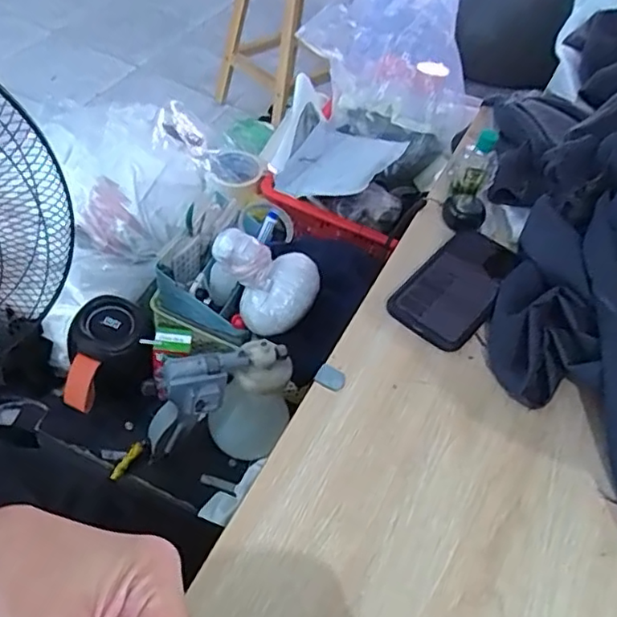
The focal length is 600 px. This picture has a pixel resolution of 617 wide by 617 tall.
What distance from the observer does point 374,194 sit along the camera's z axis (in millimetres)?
979

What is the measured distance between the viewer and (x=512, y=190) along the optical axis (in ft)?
2.25

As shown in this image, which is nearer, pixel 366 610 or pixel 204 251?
pixel 366 610

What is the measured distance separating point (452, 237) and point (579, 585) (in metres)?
0.34

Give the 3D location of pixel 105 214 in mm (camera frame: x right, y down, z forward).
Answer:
(-439, -202, 1275)

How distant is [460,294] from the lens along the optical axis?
0.59 m

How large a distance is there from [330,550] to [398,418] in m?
0.12

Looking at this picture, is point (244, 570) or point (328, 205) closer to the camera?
point (244, 570)

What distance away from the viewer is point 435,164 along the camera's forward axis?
3.481 feet

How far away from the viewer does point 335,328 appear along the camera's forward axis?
83.8 cm

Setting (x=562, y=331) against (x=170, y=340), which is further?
(x=170, y=340)

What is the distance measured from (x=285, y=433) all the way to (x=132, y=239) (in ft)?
3.02

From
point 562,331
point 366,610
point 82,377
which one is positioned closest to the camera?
point 366,610

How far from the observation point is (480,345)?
558mm

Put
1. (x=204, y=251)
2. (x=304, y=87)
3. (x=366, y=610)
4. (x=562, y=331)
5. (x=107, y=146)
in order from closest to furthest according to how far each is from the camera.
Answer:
(x=366, y=610), (x=562, y=331), (x=204, y=251), (x=304, y=87), (x=107, y=146)

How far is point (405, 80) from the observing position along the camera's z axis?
117.1 cm

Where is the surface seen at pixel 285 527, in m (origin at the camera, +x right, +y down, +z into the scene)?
(-0.017, 0.156, 0.420)

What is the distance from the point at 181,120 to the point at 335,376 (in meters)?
1.28

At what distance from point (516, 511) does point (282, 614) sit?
19.5cm

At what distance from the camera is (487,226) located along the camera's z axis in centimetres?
66.1

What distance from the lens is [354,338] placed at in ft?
1.78

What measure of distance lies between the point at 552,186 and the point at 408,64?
651 millimetres

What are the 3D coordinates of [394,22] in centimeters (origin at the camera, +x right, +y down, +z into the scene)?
(15.5, -52.6, 116.5)
